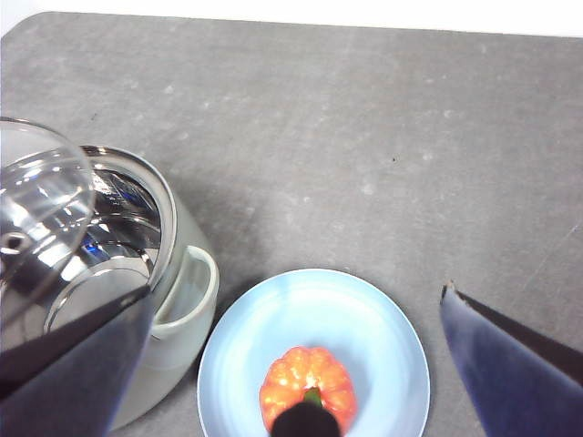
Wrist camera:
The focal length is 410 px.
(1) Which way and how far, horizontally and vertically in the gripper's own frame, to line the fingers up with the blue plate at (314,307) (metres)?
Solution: 0.017 to the right, 0.161 down
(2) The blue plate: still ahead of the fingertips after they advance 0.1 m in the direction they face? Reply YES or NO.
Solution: YES
